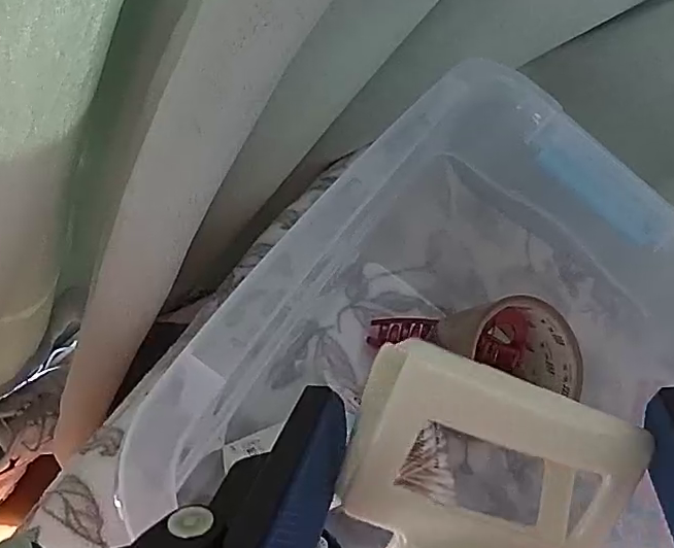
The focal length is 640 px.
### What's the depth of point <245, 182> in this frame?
39.9 cm

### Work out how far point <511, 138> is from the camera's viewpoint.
33.8 cm

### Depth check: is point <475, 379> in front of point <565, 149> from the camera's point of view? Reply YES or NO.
YES

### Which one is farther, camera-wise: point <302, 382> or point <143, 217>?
point <302, 382>

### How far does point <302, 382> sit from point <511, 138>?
18.2 cm

